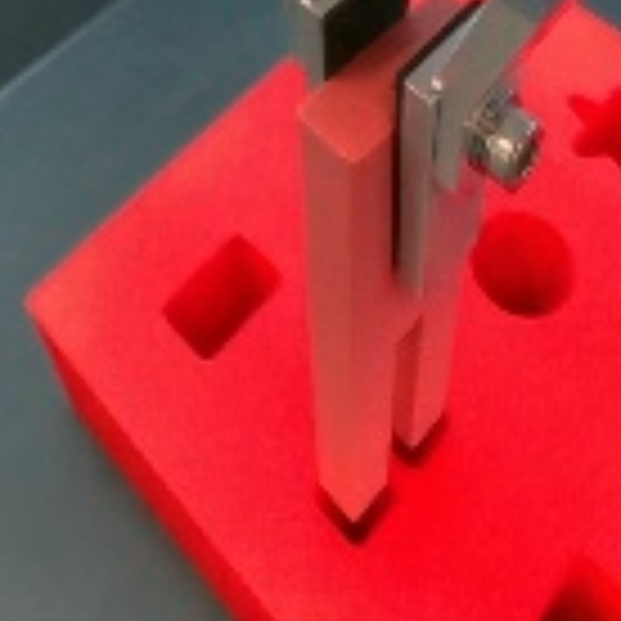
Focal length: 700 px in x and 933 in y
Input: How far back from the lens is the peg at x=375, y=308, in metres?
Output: 0.146m
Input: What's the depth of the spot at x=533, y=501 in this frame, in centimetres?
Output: 19.5cm
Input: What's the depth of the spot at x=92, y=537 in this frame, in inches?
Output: 9.8in
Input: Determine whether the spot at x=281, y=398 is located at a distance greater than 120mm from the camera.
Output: Yes
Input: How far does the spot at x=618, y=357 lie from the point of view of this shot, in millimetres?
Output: 215mm
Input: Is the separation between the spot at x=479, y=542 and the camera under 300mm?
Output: Yes
